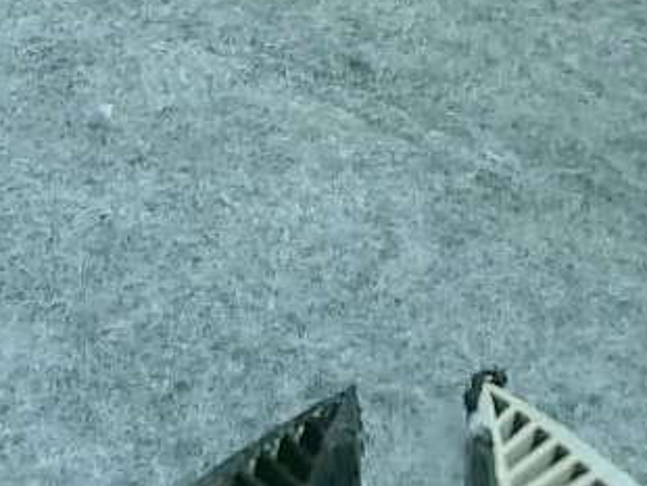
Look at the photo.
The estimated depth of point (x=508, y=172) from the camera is 8.2 inches.
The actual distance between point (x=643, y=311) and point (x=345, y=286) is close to 2.4 inches.
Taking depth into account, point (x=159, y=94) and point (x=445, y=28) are 2.8 inches apart.
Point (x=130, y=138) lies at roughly 8.7 inches from the camera.
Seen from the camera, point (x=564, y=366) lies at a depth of 7.2 inches.
